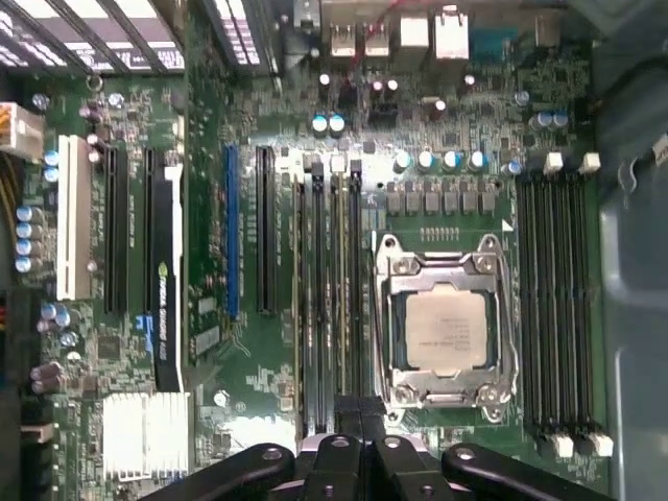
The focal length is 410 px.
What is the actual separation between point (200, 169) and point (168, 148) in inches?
2.82

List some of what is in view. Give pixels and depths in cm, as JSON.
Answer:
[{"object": "glossy green motherboard", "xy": [261, 387], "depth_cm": 22.4}, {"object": "square silver CPU socket", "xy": [446, 326], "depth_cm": 22.0}]

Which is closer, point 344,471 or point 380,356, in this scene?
point 344,471

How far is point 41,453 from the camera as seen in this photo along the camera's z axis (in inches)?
8.53

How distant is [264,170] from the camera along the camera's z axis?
22.5 cm

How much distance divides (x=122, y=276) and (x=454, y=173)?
0.191 metres

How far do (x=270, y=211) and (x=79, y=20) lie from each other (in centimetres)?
12.1

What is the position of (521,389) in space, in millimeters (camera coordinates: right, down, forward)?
(103, 73, 224)

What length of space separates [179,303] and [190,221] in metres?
0.032

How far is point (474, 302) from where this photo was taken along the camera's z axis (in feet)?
0.725

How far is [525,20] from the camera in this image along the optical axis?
213 millimetres

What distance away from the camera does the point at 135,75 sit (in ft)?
0.751

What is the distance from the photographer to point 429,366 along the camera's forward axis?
8.63 inches

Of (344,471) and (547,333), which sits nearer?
(344,471)

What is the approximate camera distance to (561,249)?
0.738 ft

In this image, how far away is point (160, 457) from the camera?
213 mm

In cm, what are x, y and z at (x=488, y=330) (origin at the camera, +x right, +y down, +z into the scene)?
(8.4, 4.0, 22.2)
